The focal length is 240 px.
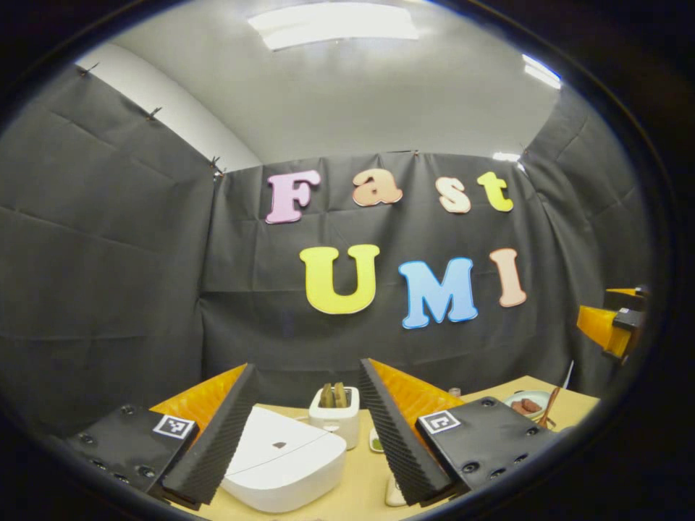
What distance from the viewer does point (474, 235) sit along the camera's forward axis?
1.091 m

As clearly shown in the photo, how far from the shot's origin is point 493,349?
35.82 inches

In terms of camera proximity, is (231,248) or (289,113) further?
(289,113)

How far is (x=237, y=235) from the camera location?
1174mm

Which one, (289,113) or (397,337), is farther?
(289,113)

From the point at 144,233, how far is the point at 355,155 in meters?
1.268

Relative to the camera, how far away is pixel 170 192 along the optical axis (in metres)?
0.892

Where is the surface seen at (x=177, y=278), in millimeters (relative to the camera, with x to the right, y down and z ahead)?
(-815, 99, 899)

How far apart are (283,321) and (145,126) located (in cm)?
137.1

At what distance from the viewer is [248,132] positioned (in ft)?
8.353

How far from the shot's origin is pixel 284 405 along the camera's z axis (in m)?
0.867

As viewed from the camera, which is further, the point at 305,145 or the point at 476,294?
the point at 305,145

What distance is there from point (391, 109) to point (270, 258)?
241.8cm

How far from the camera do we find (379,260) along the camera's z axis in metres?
1.076

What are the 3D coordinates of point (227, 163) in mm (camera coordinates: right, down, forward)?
(-1435, -1409, 2369)

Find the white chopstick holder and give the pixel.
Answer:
(395, 495)

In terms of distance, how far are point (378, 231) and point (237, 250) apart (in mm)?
746

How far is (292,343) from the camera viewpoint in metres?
0.966

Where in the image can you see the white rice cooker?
(284, 464)
